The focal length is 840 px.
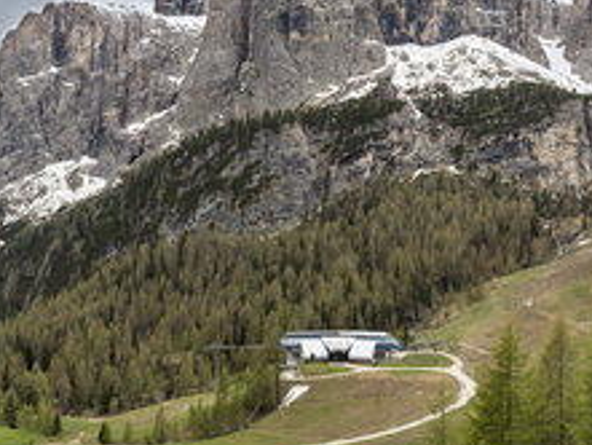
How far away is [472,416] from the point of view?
4778 cm

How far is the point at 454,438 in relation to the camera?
4901cm

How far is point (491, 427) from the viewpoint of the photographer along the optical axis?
156ft

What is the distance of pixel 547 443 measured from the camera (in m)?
48.4

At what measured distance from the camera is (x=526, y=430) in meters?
47.6
